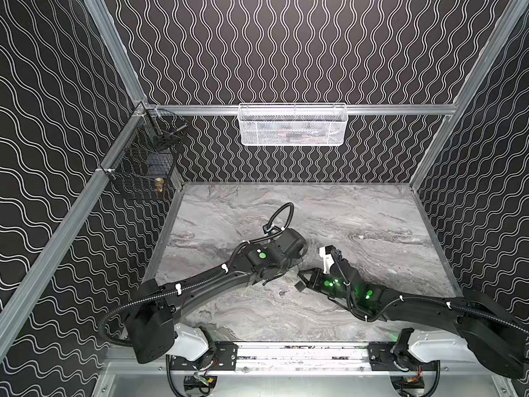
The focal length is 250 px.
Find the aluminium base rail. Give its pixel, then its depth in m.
(288, 358), 0.769 m
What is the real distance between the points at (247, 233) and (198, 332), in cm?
47.1
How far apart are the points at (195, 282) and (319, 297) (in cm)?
53.1
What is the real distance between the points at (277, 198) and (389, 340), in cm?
70.3
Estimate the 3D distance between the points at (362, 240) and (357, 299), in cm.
43.4
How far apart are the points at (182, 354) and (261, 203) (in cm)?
68.8
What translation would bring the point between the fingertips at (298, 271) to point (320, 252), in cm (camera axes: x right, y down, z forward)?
6.8, -6.9, -3.3
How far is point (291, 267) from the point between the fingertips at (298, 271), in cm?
10.6
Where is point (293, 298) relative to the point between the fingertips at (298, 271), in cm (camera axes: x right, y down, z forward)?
-1.5, 11.2, 6.3
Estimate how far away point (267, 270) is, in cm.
54.6
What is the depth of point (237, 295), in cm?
88.2
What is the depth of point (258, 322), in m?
0.828
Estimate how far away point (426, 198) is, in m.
1.176
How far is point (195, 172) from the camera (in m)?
1.218
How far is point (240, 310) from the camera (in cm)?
85.3
